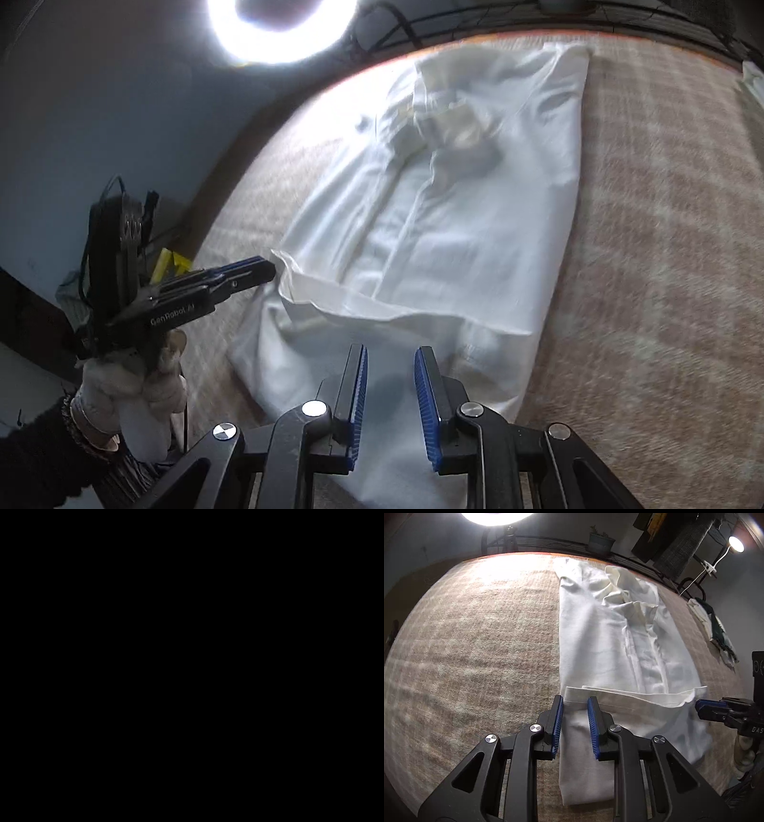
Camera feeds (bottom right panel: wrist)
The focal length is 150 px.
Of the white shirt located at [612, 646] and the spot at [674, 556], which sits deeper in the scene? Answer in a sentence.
The spot at [674, 556] is the more distant one.
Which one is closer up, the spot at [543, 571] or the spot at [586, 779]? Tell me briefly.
the spot at [586, 779]
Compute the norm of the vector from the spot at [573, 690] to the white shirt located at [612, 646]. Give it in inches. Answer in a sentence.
The distance is about 3.1 inches.
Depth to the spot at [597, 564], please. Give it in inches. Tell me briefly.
Maybe 12.6 inches.
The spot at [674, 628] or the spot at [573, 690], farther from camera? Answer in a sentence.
I think the spot at [674, 628].
